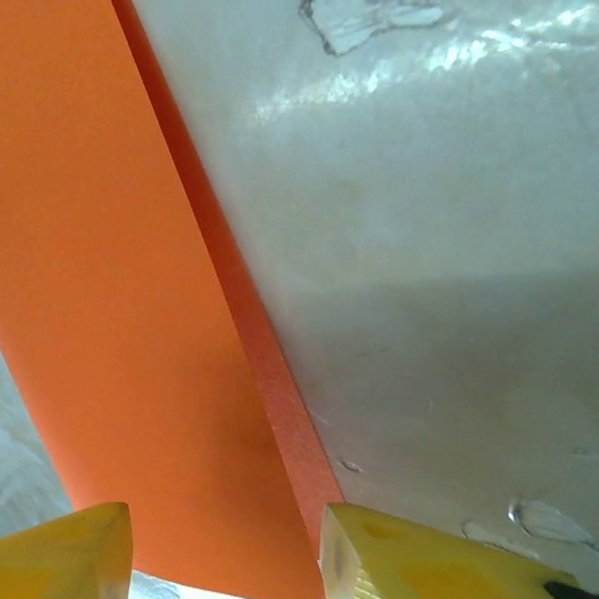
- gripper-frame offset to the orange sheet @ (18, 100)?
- Left 4.3 centimeters, up 6.8 centimeters and forward 5.0 centimeters.
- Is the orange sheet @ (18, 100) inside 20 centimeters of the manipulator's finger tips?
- Yes.
